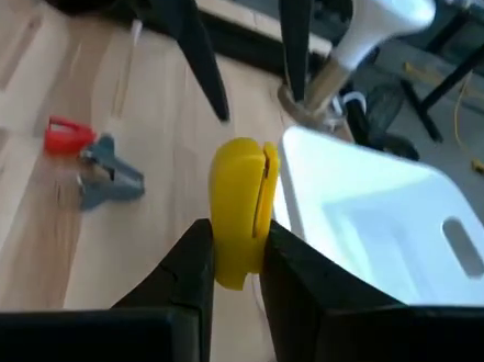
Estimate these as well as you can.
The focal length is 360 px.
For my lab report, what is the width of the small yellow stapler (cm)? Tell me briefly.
Approximately 1.5 centimetres.

